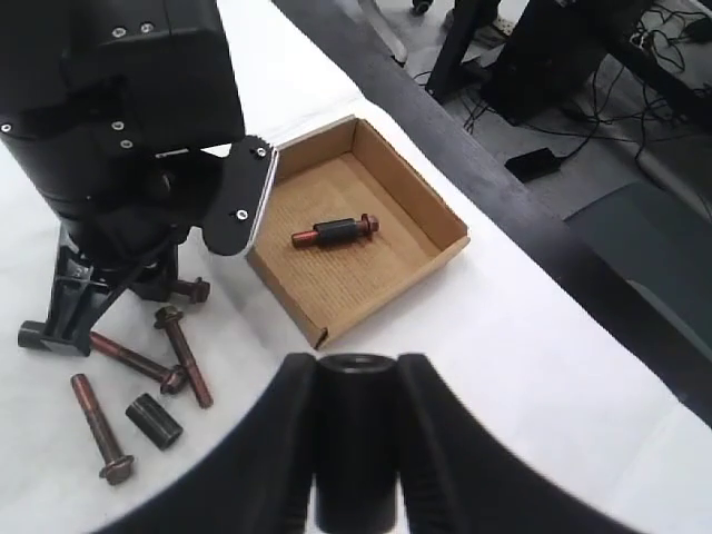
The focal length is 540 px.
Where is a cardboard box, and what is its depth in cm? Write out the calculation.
Pixel: (411, 189)
Edges: (263, 283), (413, 169)
Apparent size = sqrt((413 - 263)^2 + (283 - 169)^2) = 188 px
True size: about 16.2 cm
Depth = focal length * true size / apparent size = 540 * 16.2 / 188 = 46.5 cm
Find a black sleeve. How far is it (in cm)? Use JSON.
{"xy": [154, 421], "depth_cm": 34.3}
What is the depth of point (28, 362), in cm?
35.6
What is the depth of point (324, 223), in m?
0.449
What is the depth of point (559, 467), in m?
0.405
